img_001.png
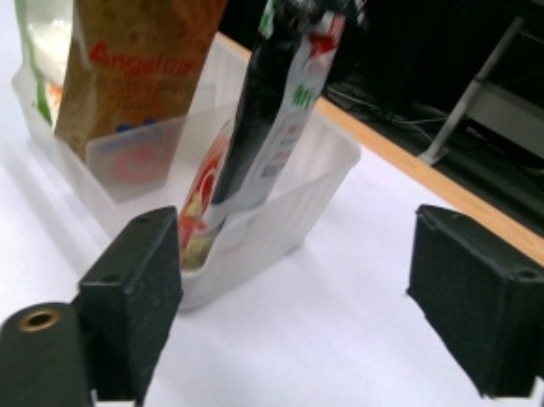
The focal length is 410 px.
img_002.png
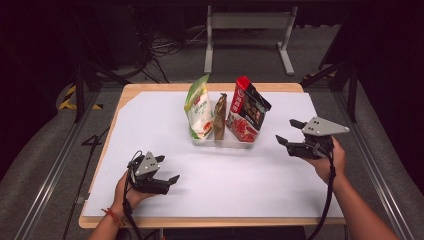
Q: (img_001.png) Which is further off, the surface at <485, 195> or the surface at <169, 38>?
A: surface at <485, 195>
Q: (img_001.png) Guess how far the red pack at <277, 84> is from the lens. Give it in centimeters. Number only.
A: 14.5
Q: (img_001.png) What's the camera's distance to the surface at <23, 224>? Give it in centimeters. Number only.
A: 26.4
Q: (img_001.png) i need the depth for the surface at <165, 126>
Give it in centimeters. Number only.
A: 27.5
